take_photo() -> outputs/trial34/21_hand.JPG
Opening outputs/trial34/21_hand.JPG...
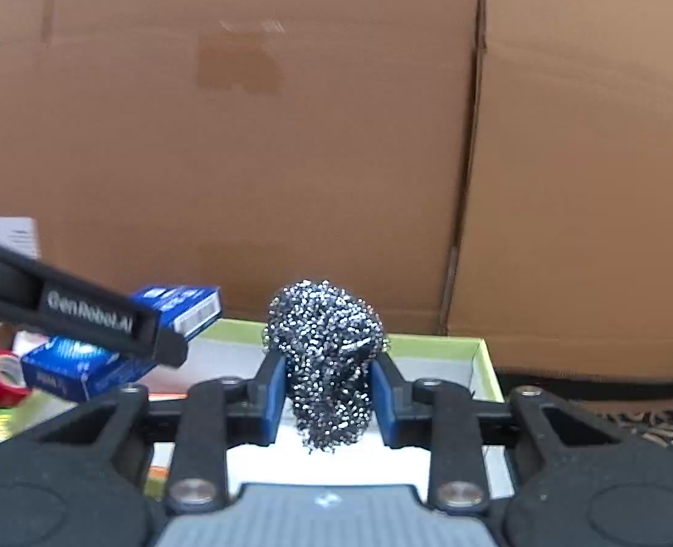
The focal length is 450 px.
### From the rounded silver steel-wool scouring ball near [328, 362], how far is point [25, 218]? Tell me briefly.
Approximately 34.8cm.

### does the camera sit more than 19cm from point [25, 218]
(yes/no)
yes

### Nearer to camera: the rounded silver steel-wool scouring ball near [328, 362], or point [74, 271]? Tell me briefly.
That's the rounded silver steel-wool scouring ball near [328, 362].

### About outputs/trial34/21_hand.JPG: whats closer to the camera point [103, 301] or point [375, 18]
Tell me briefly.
Point [103, 301] is nearer the lens.

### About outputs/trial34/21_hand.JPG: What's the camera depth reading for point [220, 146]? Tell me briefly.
About 31.7cm from the camera.

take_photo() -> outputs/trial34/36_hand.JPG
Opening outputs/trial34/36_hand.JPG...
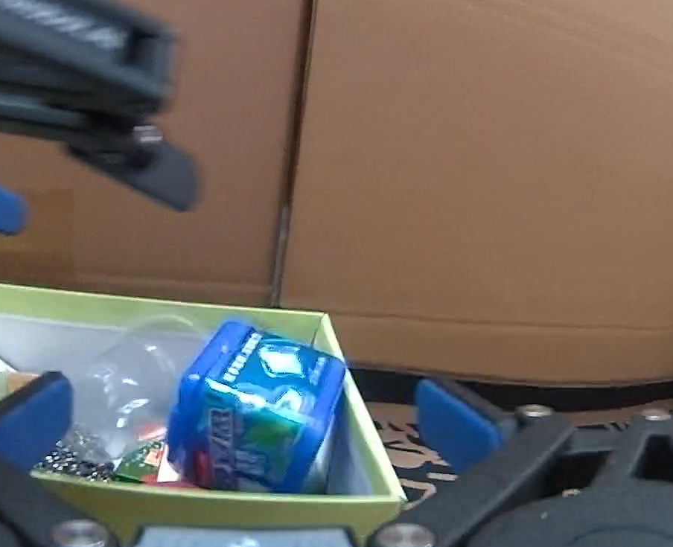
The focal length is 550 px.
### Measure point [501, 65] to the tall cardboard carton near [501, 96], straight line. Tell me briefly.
It comes to 2.0cm.

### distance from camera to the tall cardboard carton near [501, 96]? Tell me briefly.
33.4cm.

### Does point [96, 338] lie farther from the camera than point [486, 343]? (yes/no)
no

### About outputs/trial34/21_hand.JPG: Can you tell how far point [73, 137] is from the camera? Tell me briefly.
About 30.8cm.

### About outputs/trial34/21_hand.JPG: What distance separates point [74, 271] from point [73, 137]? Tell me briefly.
They're about 11.8cm apart.

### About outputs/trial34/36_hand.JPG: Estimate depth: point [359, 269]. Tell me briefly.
Roughly 34.5cm from the viewpoint.

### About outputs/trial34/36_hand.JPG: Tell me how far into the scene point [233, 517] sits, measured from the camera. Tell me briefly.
14.5cm, roughly.

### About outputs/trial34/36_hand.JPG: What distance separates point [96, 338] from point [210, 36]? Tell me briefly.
About 18.4cm, straight-line.

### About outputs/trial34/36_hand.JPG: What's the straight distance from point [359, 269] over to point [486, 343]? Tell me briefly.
My estimate is 11.4cm.

